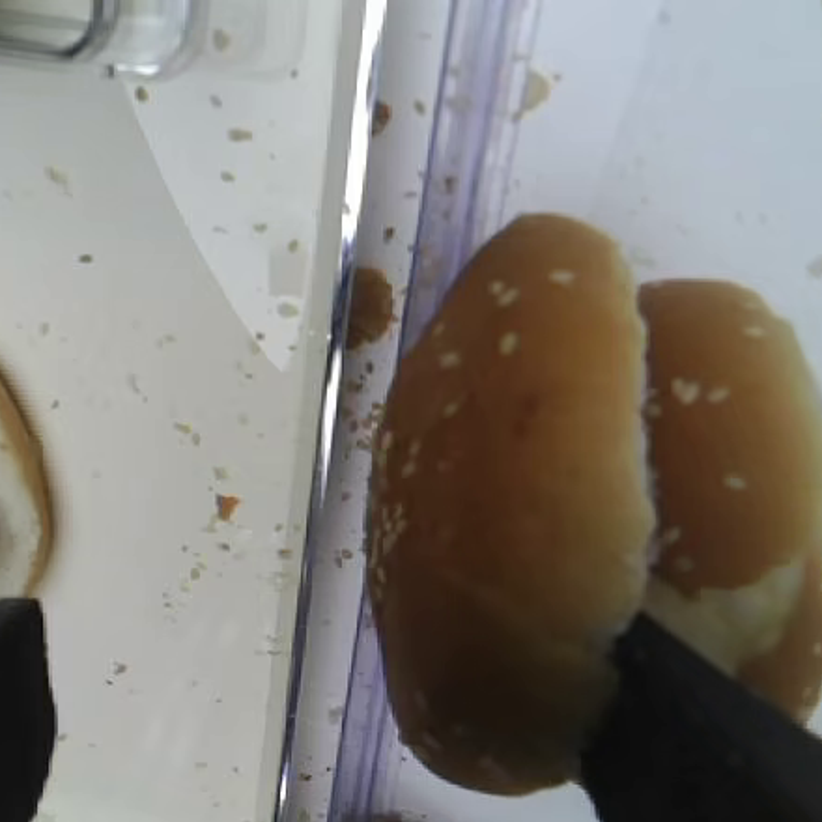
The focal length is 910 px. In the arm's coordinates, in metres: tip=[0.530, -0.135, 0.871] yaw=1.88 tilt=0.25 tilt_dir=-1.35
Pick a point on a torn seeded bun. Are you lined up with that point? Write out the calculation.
Torn seeded bun: at (509, 522)
Spot straight below the gripper: (418, 422)
Gap right in the image ≈ 0.023 m
Gap up in the image ≈ 0.022 m, after correcting for the viewing angle (in raw pixels, the point is below the landing spot)
Image right, in the arm's axes = (cos(yaw), sin(yaw)) = (cos(1.88), sin(1.88)) = (-0.304, 0.953)
Image up, in the arm's axes = (-sin(yaw), cos(yaw)) = (-0.953, -0.304)
Move = gap right × image right + gap up × image up = 0.023 × (-0.304, 0.953) + 0.022 × (-0.953, -0.304) = (-0.028, 0.015) m
Goal = tip + move = (0.530, -0.135) + (-0.028, 0.015) = (0.502, -0.120) m
Distance to move = √((-0.028)² + 0.015²) = 0.032 m
Lined up (within 0.02 m)? 0.032 ≥ 0.02, so no
